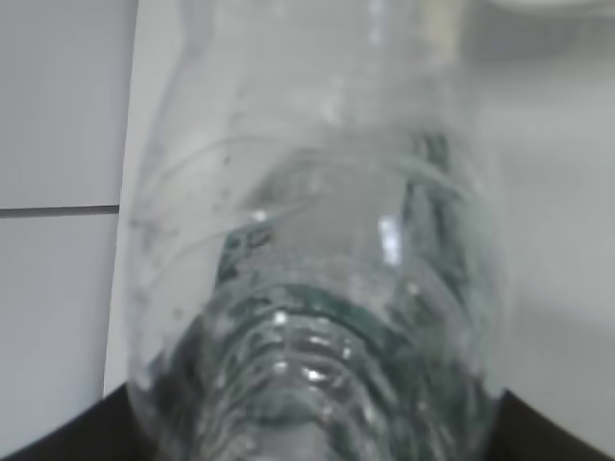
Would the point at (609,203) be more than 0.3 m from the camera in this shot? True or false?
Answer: false
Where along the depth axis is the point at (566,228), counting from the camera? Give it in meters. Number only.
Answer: 0.195
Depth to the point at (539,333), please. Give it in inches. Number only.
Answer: 8.0
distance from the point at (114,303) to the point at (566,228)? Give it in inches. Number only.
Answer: 14.7
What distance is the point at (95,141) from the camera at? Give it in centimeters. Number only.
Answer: 39.6
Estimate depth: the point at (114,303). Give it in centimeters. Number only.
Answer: 43.0
